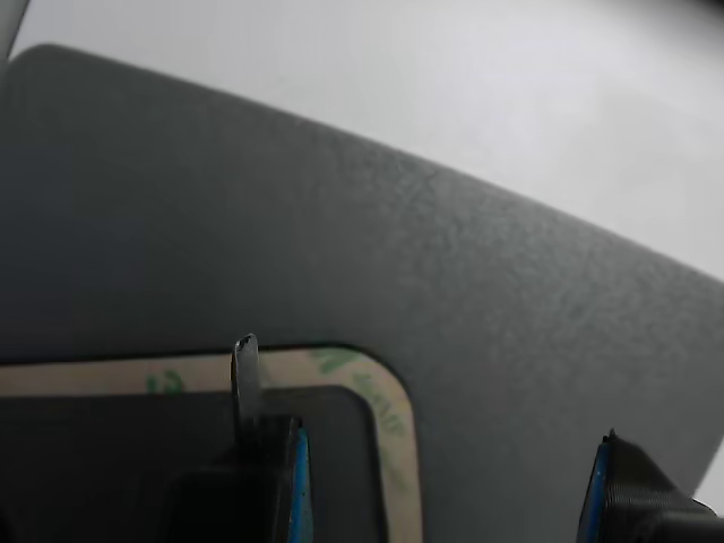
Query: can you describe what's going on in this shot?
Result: a flat dark grey panel with rounded corners lies on a white surface. a strip of beige tape with green printing runs around a darker inset area on it. two dark gripper fingers with blue parts reach in from the bottom, one of them with a thin metal blade at its tip.
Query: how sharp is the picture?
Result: it's fairly soft and a bit blurry, especially on the panel and the background.
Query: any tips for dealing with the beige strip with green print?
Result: lift an edge gently, peel slowly
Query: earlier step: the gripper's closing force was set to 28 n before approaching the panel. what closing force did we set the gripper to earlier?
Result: 28 n
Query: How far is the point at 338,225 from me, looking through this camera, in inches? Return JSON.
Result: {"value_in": 8.3}
